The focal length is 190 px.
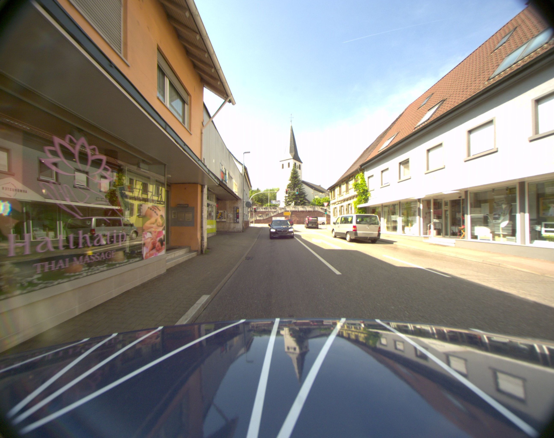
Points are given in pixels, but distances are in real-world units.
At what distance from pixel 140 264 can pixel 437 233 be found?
15.2 metres

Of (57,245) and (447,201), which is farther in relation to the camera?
(447,201)

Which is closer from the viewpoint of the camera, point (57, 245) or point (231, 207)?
point (57, 245)

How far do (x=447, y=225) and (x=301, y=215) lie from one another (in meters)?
44.9

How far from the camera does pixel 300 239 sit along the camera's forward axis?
51.2 feet

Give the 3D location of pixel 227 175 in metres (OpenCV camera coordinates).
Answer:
(-3.36, -3.04, 13.03)

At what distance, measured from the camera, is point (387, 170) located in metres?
15.6

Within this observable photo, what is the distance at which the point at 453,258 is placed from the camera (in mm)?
8253

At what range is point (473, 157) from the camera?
9167 millimetres

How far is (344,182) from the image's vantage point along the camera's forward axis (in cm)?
2464

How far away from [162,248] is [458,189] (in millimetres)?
12614

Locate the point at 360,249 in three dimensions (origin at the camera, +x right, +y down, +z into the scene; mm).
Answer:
(4578, 1566, 10817)

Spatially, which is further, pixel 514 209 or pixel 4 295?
pixel 514 209

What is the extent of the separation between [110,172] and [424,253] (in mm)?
12617

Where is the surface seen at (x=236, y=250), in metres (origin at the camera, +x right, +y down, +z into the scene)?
(-2.03, 1.47, 9.60)

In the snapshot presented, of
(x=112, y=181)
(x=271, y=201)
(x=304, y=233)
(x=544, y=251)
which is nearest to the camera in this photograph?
(x=112, y=181)

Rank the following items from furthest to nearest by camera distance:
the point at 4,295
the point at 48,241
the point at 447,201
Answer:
1. the point at 447,201
2. the point at 48,241
3. the point at 4,295

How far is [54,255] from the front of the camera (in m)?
2.53

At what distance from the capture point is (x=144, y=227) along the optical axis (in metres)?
4.31

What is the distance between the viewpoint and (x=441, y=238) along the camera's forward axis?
1235cm

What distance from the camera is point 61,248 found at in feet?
9.50

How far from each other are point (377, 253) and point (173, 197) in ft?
30.0

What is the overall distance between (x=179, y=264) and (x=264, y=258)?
138 inches
